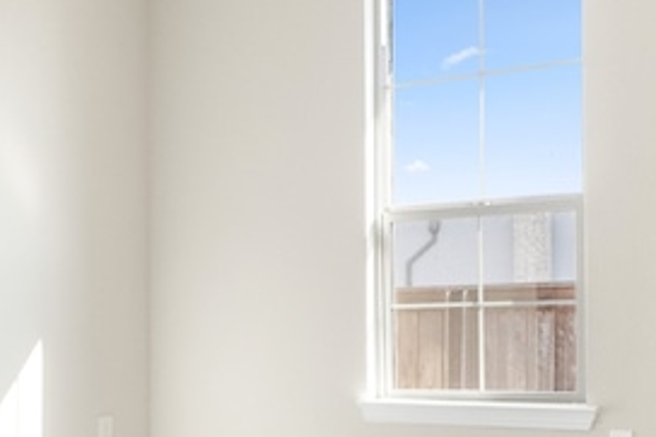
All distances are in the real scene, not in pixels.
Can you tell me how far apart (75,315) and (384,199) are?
127cm

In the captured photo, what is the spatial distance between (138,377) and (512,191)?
1.75 meters

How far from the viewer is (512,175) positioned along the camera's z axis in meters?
3.33

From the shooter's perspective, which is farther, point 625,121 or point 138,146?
point 138,146

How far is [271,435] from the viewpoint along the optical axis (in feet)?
12.0

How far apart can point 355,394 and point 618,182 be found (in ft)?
4.05

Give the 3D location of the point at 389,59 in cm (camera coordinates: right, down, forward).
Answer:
(24, -60, 367)

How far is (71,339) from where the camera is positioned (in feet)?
12.0

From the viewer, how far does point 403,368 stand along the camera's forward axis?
349cm

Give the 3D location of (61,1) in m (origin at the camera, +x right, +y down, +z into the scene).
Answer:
(-1.00, -0.81, 3.79)

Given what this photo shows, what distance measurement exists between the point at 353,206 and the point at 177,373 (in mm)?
1063

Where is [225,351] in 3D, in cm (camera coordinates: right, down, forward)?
(-41, 54, 381)

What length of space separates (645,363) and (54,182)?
2.26m

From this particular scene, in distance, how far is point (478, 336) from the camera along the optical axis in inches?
131

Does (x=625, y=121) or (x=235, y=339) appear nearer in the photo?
(x=625, y=121)

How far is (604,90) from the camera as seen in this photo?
310 centimetres

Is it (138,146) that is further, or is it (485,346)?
(138,146)

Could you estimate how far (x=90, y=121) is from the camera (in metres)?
3.86

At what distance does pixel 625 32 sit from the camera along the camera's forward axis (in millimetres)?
3081

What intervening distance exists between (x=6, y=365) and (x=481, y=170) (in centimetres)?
183

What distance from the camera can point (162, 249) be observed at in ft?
13.2
